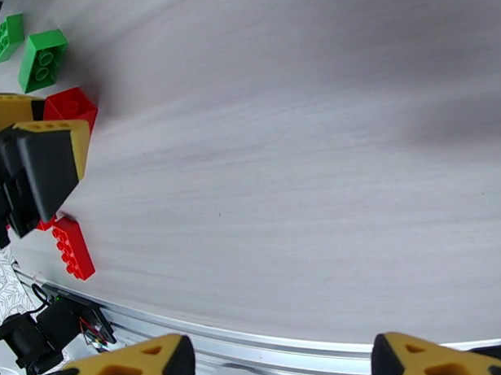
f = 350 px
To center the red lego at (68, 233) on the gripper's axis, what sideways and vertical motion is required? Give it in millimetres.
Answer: Left: 219 mm, down: 90 mm
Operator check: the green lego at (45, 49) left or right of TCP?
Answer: Left
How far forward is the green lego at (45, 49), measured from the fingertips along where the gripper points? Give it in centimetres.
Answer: 16.3 cm
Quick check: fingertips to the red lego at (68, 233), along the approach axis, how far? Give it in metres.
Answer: 0.172 m
